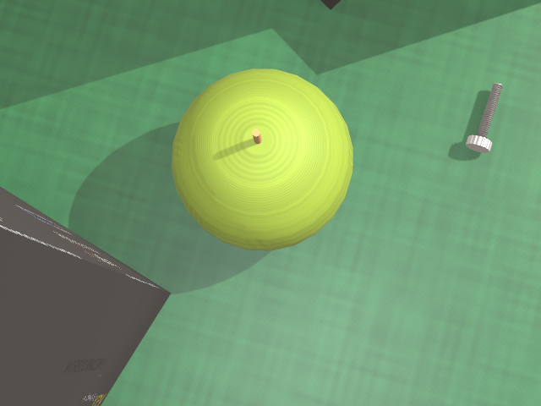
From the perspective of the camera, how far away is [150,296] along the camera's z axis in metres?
0.294

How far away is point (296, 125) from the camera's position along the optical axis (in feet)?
0.912

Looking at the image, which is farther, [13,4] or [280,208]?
[13,4]

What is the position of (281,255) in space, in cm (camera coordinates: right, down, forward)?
(0.4, 2.0, 33.0)

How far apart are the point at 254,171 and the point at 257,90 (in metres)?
0.028

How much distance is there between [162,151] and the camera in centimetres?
33.9

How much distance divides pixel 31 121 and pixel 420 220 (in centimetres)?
16.1

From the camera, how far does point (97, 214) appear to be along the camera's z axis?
33.5 cm

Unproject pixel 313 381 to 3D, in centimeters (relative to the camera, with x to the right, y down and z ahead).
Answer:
(1.6, 6.8, 32.1)

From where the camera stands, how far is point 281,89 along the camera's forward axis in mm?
284

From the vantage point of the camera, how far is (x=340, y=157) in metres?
0.287

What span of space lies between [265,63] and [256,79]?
0.187 feet

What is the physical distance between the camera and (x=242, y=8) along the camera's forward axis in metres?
0.347

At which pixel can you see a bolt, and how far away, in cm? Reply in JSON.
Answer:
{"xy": [480, 139], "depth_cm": 32.5}

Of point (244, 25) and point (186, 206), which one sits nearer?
point (186, 206)

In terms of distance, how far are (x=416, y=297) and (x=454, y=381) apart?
3.4 cm

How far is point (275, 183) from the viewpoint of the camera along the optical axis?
0.905ft

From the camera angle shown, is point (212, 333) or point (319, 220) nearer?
point (319, 220)
